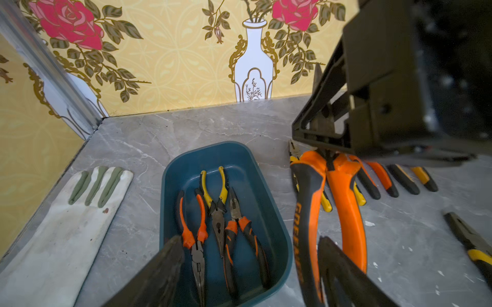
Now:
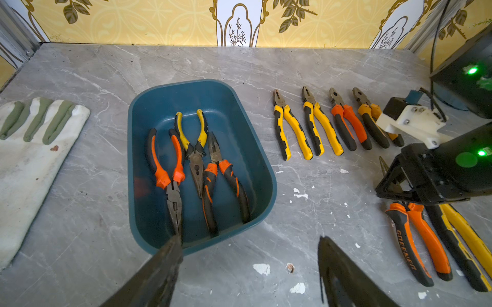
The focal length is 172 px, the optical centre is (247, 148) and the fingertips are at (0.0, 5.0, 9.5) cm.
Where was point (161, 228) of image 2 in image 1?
[186, 291]
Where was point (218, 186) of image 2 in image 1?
[238, 245]
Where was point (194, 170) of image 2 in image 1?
[216, 228]
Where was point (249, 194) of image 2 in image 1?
[268, 252]
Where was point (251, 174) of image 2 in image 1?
[269, 230]
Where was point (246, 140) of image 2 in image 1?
[261, 195]
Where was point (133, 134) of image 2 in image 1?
[165, 195]
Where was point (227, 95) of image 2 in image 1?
[243, 152]
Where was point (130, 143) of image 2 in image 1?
[162, 204]
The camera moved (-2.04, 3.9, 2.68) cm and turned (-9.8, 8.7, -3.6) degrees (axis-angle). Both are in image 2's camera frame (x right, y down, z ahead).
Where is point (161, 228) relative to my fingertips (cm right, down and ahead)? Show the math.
In image 1: (186, 291)
Lens distortion: small, but non-square pixels can throw off triangulation
Estimated depth ~ 22.3 cm
Right of the camera ~ -11.1 cm
Down from the camera ~ 9.8 cm
From the fingertips = (right, down, depth) - fingertips = (-11.1, 9.8, 22.3) - (0.0, 5.0, 9.5) = (-11.1, 4.8, 12.8) cm
Between the fingers? no
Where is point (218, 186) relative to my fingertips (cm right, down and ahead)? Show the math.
In image 1: (238, 245)
Lens distortion: small, but non-square pixels can throw off triangulation
Estimated depth ~ 26.6 cm
Right of the camera ~ -4.4 cm
Down from the camera ~ 5.6 cm
From the fingertips = (right, down, depth) - fingertips = (-4.4, 5.6, 26.6) - (0.0, 5.0, 9.5) = (-4.4, 0.6, 17.1) cm
Between the fingers? no
